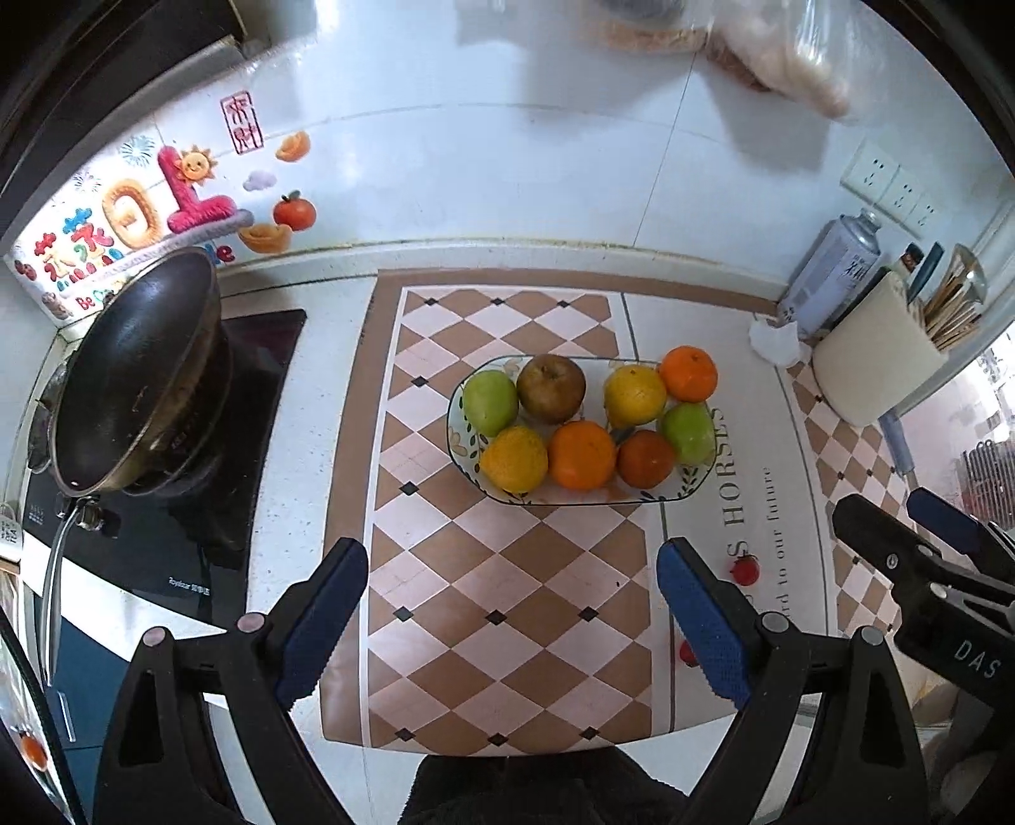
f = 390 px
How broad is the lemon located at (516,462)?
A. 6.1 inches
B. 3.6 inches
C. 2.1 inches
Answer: C
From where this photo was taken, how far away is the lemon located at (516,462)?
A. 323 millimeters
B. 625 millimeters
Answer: A
